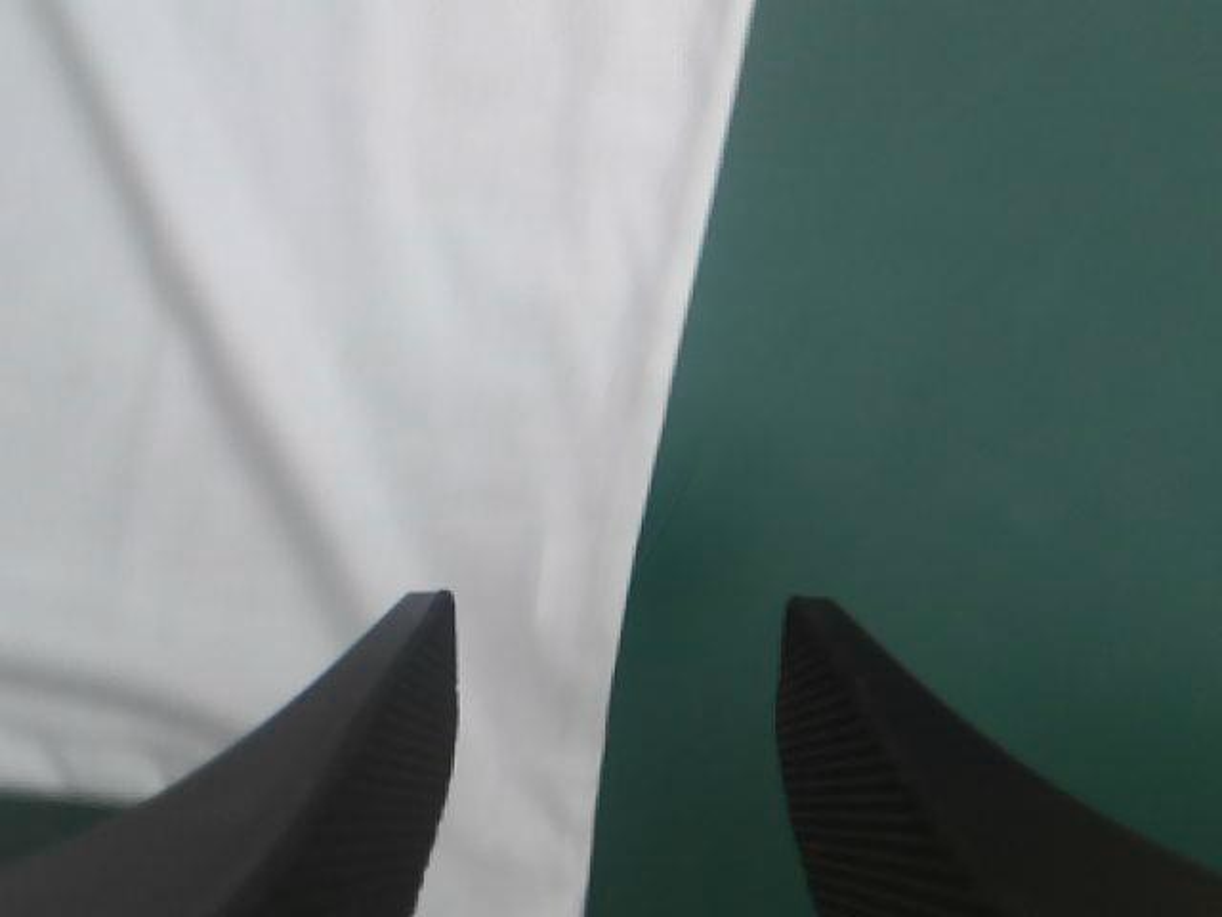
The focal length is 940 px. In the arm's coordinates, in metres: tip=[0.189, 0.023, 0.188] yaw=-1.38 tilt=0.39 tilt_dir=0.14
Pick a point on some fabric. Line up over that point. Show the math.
Fabric: pixel (346, 262)
Going straight down, the gripper lands at: (601, 558)
Error right in the image ≈ -0.062 m
Error up in the image ≈ 0.069 m
Image right, in the arm's axes = (cos(yaw), sin(yaw)) = (cos(-1.38), sin(-1.38)) = (0.190, -0.982)
Image up, in the arm's axes = (-sin(yaw), cos(yaw)) = (0.982, 0.190)
Move = error right × image right + error up × image up = -0.062 × (0.190, -0.982) + 0.069 × (0.982, 0.190) = (0.056, 0.074) m
Target = tip + move = (0.189, 0.023) + (0.056, 0.074) = (0.245, 0.097) m
Distance to move = √(0.056² + 0.074²) = 0.093 m
Lined up to begin with (within 0.02 m)? 0.093 ≥ 0.02, so no
